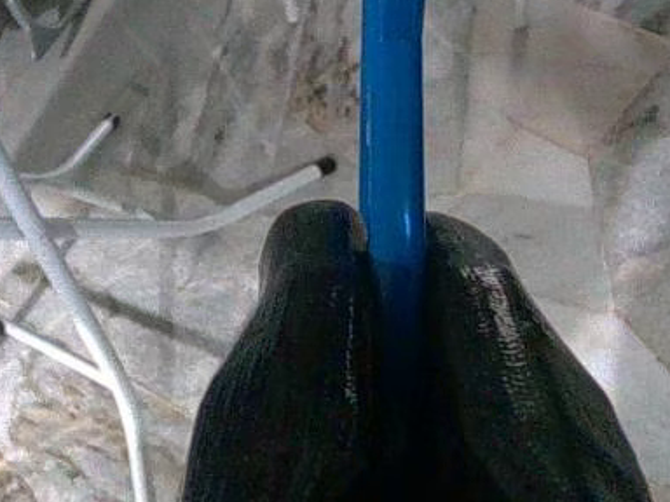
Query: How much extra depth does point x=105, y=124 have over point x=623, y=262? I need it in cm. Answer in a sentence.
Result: The front-to-back separation from point x=623, y=262 back to point x=105, y=124 is 40.7 centimetres.
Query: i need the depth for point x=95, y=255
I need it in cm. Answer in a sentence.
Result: The distance from the camera to point x=95, y=255 comes out to 115.4 centimetres.
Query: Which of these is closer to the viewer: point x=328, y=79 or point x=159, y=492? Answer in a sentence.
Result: Weighing point x=328, y=79 against point x=159, y=492 for camera distance, the nearer is point x=159, y=492.
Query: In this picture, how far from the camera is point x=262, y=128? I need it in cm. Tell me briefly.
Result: In camera coordinates, point x=262, y=128 has a depth of 112.1 centimetres.
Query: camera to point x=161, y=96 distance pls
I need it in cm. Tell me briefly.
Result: Point x=161, y=96 appears at a camera distance of 125.1 centimetres.
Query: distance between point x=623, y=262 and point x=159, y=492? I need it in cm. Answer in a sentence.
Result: The vector from point x=623, y=262 to point x=159, y=492 has a length of 64.1 centimetres.
